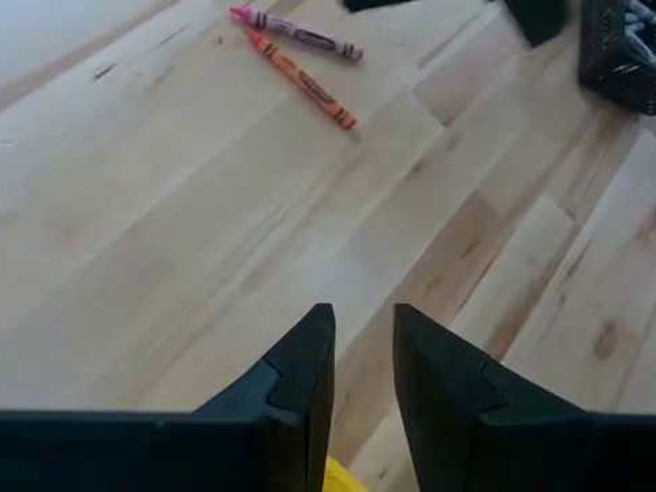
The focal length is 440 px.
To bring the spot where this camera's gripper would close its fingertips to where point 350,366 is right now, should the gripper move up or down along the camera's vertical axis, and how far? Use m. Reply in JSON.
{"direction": "down", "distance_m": 0.051}

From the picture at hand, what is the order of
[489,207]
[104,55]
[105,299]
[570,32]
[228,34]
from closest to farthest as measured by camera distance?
1. [105,299]
2. [104,55]
3. [228,34]
4. [489,207]
5. [570,32]

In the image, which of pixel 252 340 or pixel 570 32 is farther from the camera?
pixel 570 32

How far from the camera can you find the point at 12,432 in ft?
0.109

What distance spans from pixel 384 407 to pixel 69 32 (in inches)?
11.14

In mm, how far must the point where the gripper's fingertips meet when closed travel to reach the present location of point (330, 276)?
160

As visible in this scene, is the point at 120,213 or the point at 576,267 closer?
the point at 120,213

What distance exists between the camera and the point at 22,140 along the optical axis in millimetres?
229

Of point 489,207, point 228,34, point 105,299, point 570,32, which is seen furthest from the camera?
point 570,32

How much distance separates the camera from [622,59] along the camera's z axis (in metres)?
0.350

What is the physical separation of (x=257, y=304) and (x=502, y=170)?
0.691 ft

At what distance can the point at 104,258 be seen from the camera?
9.02 inches

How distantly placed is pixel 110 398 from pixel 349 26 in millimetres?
281

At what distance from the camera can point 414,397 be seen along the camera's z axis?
8.3 centimetres

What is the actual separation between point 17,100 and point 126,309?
12.6 centimetres

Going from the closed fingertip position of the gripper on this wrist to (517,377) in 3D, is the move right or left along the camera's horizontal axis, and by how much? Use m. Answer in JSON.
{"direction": "right", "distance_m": 0.019}

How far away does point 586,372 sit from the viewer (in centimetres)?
31.7

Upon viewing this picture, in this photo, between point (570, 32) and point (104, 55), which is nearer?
point (104, 55)

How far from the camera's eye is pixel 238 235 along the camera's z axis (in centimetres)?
25.5

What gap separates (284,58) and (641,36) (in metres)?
0.355

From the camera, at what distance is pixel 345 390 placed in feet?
0.839

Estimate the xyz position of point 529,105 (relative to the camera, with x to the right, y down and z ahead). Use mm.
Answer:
(164, -114, 359)

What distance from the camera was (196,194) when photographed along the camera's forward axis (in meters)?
0.253

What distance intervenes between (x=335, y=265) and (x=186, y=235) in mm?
89

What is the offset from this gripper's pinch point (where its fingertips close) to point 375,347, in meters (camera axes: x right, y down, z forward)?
(0.019, 0.042, 0.158)

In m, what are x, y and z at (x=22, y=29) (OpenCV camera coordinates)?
(-0.168, -0.119, 0.241)

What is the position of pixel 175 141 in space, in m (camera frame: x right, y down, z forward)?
(-0.088, -0.060, 0.256)
